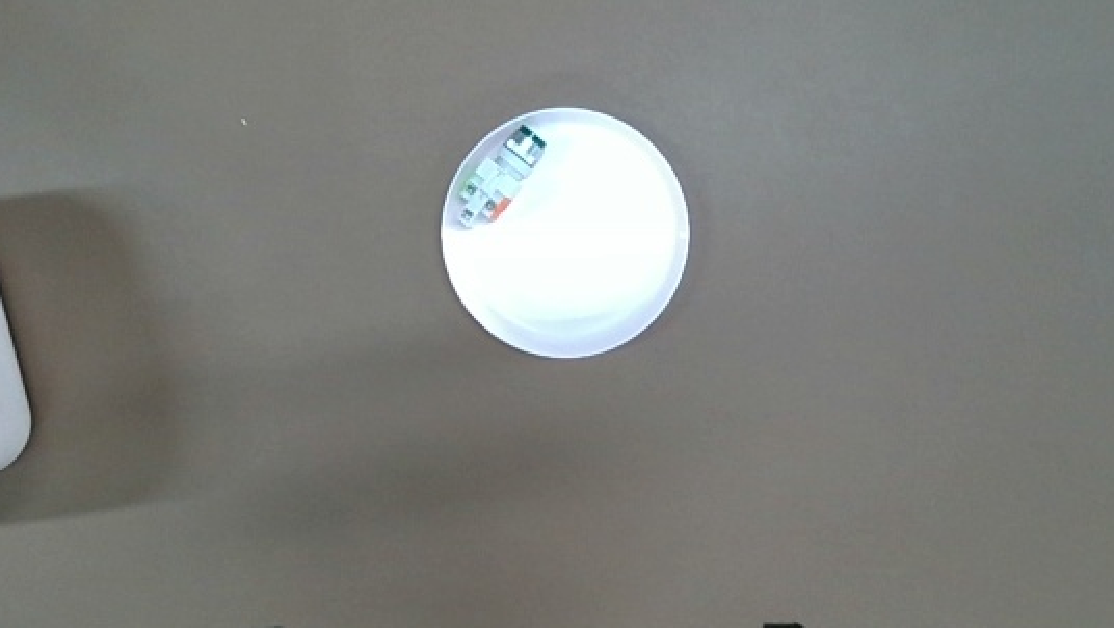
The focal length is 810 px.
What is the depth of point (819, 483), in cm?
64.0
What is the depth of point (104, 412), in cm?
64.8
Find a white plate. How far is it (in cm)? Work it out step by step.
Position in the image: (566, 277)
Opposite edges: (478, 145), (651, 319)
Size in pixels = √((651 - 478)² + (319 - 145)²) = 245 px
Physical size ≈ 18.2 cm
Depth = focal length × physical size / size in pixels = 810 × 18.2 / 245 = 60.2 cm
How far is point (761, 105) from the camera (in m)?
0.595
